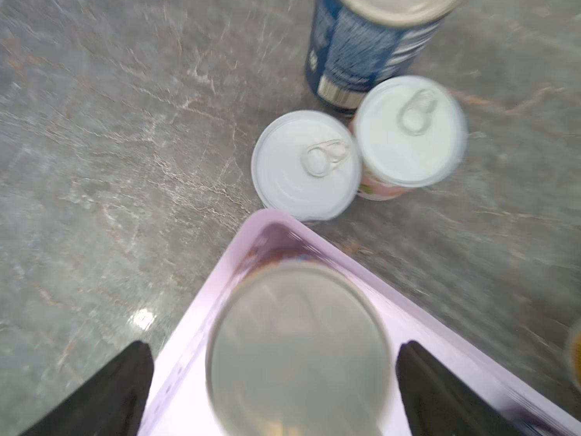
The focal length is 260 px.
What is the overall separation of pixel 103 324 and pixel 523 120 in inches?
16.14

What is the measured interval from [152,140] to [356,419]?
0.240 meters

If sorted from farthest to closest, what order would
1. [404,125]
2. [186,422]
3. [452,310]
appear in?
[452,310] > [186,422] > [404,125]

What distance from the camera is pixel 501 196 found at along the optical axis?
0.809ft

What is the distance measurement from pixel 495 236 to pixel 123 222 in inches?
12.93

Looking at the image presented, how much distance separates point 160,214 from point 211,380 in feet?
0.577

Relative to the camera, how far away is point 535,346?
9.49 inches

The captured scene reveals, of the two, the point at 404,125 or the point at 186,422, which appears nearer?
the point at 404,125

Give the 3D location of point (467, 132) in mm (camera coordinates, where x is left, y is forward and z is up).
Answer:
(-158, 248, 72)

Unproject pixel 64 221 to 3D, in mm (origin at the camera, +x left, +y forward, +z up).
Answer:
(203, 219, -3)

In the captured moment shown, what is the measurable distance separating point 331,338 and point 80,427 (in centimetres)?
6.9

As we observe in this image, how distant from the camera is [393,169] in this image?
0.178 metres

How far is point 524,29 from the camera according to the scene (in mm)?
259

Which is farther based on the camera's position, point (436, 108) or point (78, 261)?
point (78, 261)

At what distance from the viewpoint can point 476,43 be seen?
0.255 meters

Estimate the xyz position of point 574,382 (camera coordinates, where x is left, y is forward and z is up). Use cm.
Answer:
(-23.6, 24.2, -12.8)

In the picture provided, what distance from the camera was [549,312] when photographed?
0.243 m

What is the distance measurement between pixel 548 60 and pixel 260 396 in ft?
1.175

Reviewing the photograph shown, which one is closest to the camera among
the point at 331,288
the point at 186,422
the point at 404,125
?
the point at 331,288

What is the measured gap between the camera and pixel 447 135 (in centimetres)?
18.1

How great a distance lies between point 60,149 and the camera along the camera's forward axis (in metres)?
0.222

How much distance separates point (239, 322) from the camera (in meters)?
0.085
